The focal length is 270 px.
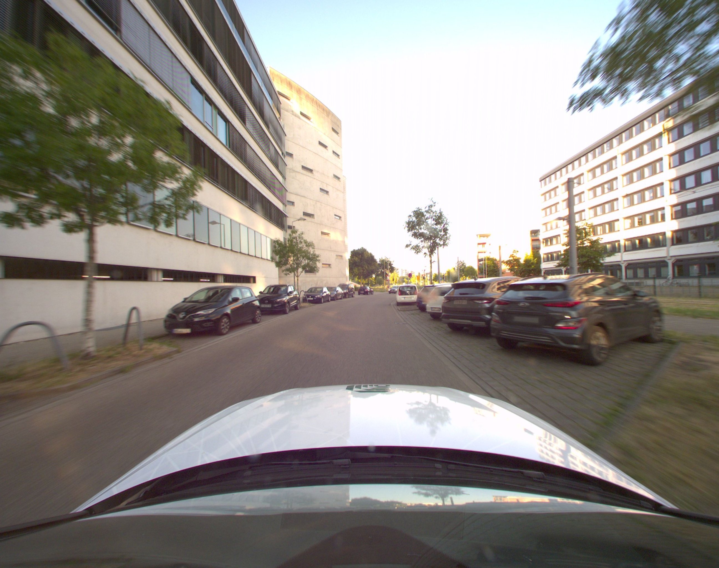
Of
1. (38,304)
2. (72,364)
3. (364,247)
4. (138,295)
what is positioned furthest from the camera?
(364,247)

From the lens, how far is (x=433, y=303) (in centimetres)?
1096

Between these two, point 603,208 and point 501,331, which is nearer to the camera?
point 501,331

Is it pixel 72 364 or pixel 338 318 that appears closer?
pixel 72 364

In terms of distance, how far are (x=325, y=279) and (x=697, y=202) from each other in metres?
45.9

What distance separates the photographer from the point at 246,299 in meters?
10.2

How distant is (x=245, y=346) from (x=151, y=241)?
884 cm

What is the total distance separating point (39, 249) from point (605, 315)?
14.2 m

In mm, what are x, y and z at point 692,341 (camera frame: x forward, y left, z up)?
(5415, -6609, -1173)

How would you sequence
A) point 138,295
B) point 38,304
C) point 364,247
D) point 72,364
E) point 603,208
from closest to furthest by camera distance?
point 72,364 → point 38,304 → point 138,295 → point 603,208 → point 364,247

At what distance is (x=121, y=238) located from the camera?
34.5 ft

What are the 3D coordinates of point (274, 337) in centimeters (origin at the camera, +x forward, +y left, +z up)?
(809, 271, -165)

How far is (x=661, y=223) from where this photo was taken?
114ft

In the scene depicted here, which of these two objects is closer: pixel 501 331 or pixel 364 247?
pixel 501 331

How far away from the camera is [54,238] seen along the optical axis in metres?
8.24

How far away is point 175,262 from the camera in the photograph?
13.5 m

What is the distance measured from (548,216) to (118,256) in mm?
67310

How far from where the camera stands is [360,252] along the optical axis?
220 feet

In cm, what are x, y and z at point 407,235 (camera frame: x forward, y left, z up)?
(1807, -291, 313)

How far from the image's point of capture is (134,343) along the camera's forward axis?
6580 millimetres

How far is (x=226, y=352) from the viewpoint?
21.2ft

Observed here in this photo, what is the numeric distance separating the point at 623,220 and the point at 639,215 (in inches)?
84.3

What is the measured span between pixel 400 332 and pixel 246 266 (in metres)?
16.9
